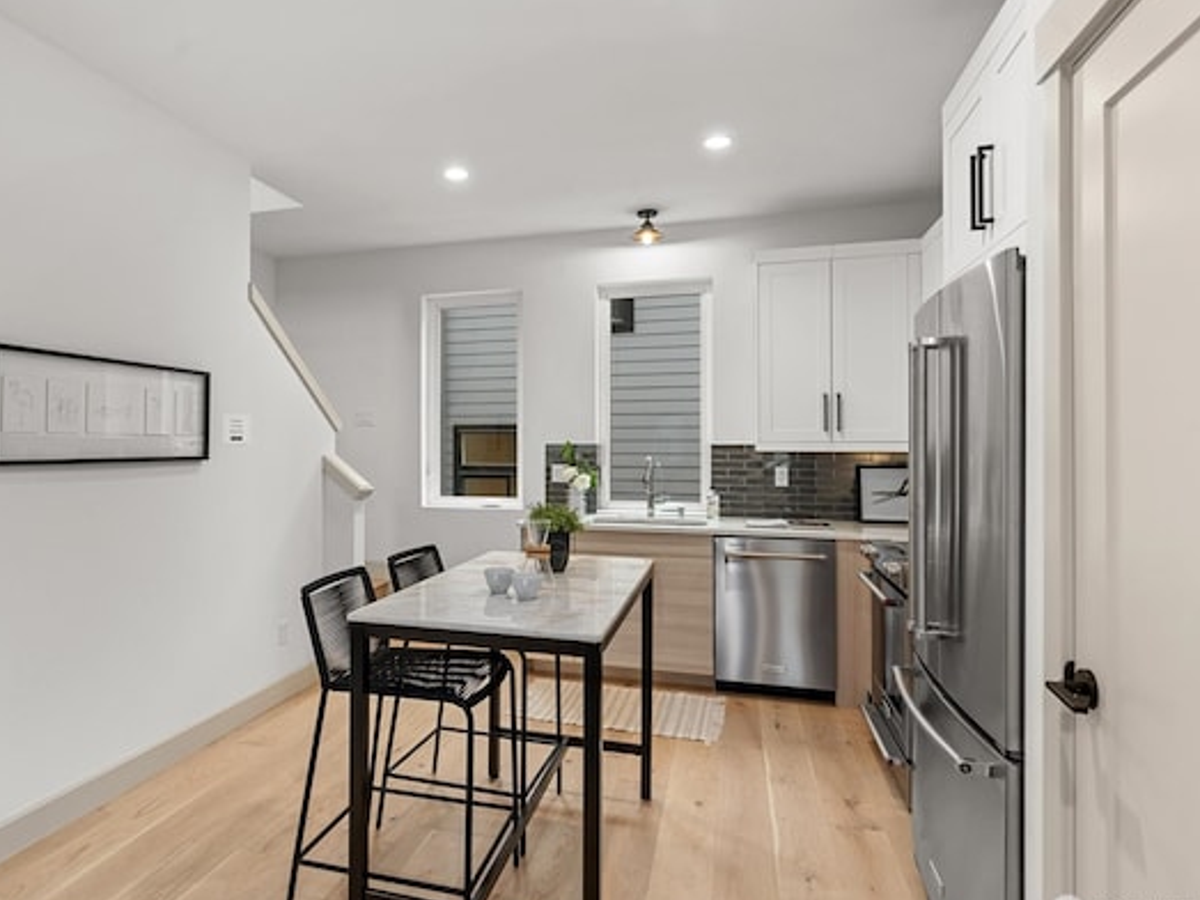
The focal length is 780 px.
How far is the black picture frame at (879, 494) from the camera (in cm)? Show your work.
Edge pixels: (882, 464), (882, 523)
True size ≈ 32.8 cm
Apparent size = 523 - 464 = 59 px
Distance = focal length × true size / apparent size = 780 × 32.8 / 59 = 433.6 cm
